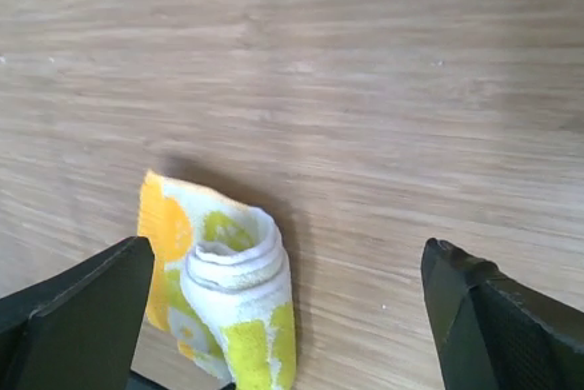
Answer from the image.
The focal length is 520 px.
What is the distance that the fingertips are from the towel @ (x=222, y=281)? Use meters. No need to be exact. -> 0.11 meters in a straight line.
